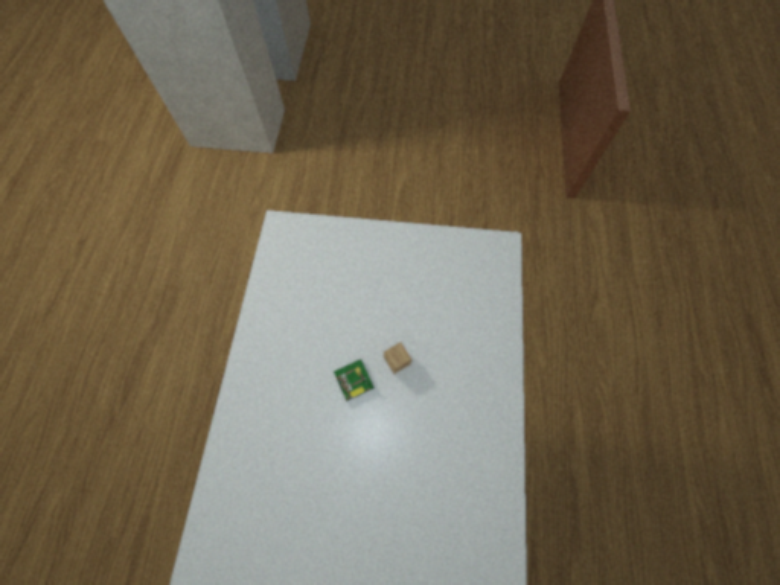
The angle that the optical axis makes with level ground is 66 degrees.
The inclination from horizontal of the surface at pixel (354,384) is 1 degree.
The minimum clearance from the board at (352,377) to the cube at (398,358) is 4 cm.
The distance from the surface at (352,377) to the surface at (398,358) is 10 cm.
